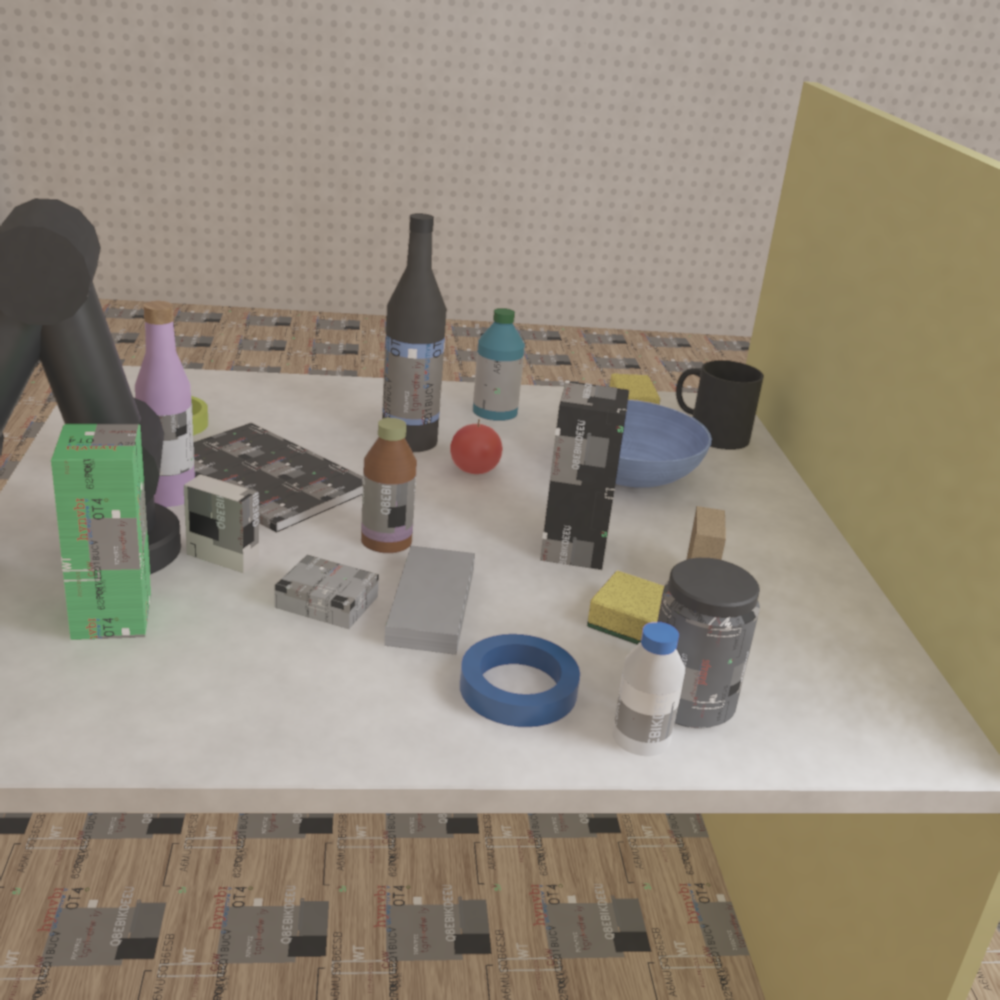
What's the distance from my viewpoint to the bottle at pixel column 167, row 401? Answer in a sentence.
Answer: The bottle at pixel column 167, row 401 appears at a camera distance of 1.23 m.
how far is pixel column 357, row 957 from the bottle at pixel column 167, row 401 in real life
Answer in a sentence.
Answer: The 3D distance between the bottle at pixel column 167, row 401 and pixel column 357, row 957 comes to 0.84 m.
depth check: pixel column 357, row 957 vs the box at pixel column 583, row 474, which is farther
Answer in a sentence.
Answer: For pixel column 357, row 957 versus the box at pixel column 583, row 474, the deeper object is pixel column 357, row 957.
